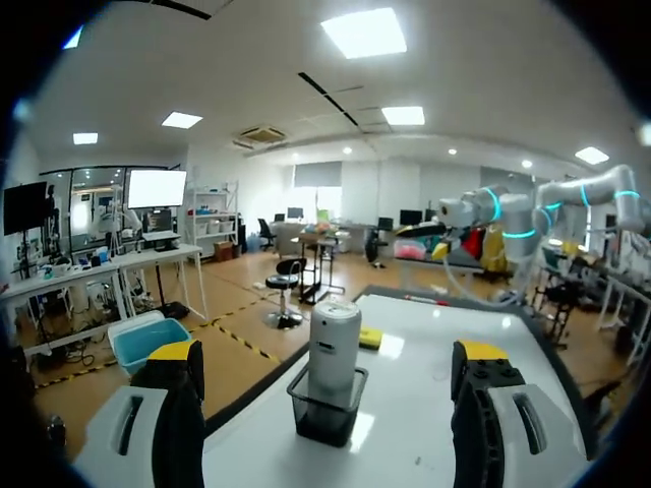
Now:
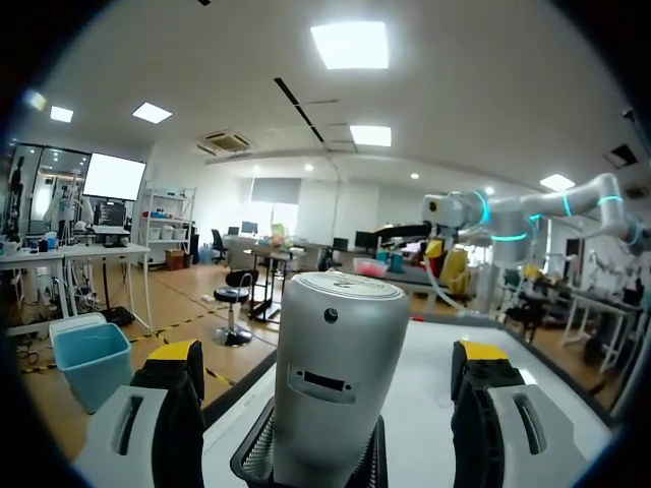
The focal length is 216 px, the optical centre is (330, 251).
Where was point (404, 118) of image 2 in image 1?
[432, 98]
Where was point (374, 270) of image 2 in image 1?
[414, 253]
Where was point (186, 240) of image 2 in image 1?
[233, 231]
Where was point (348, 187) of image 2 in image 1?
[388, 166]
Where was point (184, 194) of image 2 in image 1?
[227, 189]
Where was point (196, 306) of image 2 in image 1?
[249, 294]
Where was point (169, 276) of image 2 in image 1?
[219, 267]
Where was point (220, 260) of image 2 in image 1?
[268, 247]
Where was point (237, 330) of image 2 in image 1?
[288, 314]
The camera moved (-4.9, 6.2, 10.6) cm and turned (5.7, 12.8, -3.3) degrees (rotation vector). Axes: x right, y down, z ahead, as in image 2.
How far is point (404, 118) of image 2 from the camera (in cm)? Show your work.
In image 1: (432, 98)
Lens distortion: too large to triangulate
Estimated depth ≈ 230.7 cm
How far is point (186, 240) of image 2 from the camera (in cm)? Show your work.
In image 1: (233, 231)
Lens distortion: too large to triangulate
Estimated depth ≈ 391.3 cm
